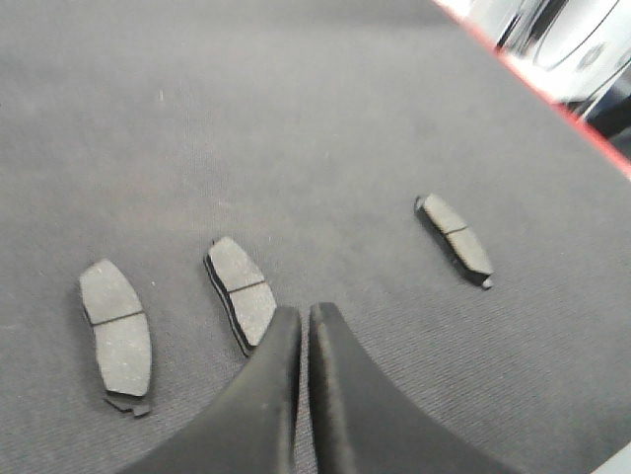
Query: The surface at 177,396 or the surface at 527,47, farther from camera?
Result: the surface at 527,47
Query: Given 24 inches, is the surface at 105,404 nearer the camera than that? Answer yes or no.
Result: yes
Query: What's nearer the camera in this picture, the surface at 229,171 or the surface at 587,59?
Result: the surface at 229,171
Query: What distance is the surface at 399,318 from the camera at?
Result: about 16.0 inches
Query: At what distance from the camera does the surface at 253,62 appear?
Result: about 23.8 inches
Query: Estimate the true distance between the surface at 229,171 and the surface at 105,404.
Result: about 9.2 inches
